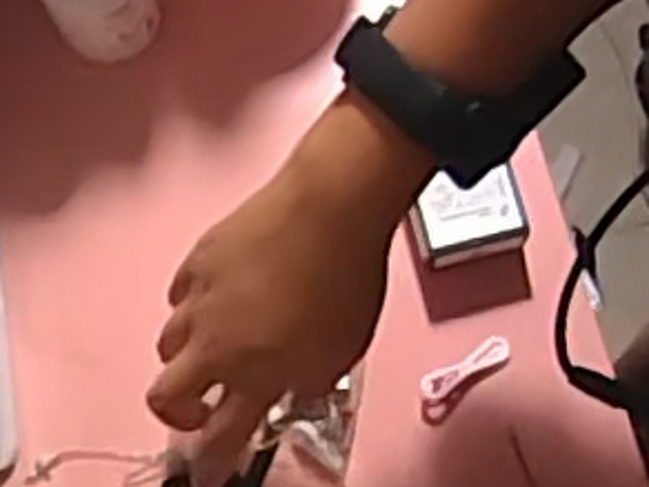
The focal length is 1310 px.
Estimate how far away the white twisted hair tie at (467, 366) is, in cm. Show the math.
Edge pixels: (420, 393), (508, 343)
Real span ≈ 4.9 cm
Span in the image = √((508 − 420)² + (393 − 343)²) = 101 px
Distance from the camera = focal length × real span / span in the image = 1310 × 4.9 / 101 = 63.6 cm
